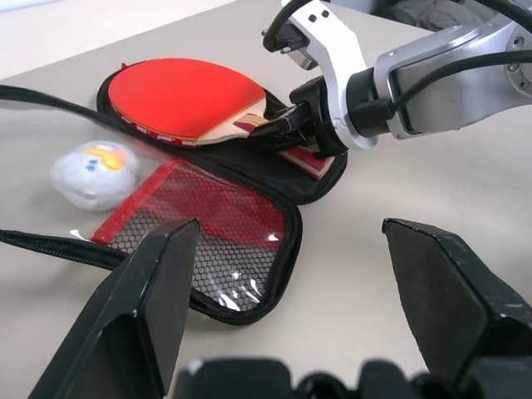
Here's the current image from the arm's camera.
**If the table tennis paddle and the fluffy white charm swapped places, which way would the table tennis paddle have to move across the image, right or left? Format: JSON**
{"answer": "left"}

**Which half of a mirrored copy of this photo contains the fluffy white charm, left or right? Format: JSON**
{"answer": "right"}

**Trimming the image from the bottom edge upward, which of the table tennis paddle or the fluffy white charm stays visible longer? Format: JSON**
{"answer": "the table tennis paddle"}

